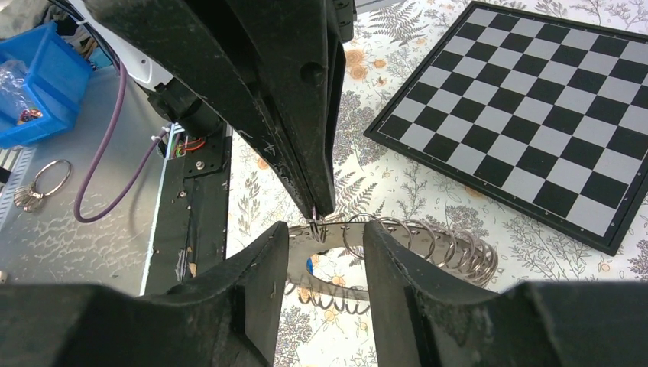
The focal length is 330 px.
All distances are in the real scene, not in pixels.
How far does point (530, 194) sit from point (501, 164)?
1.92 inches

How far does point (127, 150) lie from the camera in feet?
2.034

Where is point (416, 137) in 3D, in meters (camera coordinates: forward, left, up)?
(0.453, -0.122, 0.069)

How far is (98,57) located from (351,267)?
787mm

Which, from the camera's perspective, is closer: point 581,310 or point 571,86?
point 581,310

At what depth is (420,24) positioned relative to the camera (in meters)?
0.587

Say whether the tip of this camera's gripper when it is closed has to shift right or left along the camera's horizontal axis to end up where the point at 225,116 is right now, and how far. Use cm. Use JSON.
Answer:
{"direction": "left", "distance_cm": 3.4}

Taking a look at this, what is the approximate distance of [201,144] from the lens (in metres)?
0.566

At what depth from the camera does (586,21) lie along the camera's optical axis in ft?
1.629

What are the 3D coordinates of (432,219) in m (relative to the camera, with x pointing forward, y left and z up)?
(0.415, -0.132, -0.040)

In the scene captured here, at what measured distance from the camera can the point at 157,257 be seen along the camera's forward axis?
1.599 feet

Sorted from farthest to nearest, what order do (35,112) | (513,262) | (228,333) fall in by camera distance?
(35,112)
(513,262)
(228,333)

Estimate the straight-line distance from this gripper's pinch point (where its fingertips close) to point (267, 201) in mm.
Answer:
351

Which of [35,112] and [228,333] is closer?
[228,333]

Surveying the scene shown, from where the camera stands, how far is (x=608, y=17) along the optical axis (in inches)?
19.34

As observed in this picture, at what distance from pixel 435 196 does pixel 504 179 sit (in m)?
0.082

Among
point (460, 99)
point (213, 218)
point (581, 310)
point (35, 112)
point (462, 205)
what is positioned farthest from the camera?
point (35, 112)

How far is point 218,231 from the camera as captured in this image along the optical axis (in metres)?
0.484

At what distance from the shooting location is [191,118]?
1.745 feet

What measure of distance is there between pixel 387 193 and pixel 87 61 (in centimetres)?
79.1

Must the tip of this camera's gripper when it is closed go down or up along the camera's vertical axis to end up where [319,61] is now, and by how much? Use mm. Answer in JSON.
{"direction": "up", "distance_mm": 56}

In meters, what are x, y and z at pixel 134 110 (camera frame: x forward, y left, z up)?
(0.673, 0.395, 0.158)

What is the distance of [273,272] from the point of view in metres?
0.108

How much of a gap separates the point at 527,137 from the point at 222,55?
42.6 cm

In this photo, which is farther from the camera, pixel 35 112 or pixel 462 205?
pixel 35 112

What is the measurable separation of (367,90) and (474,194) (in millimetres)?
242

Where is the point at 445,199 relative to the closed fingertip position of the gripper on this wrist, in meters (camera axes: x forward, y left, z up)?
(0.273, -0.153, 0.003)
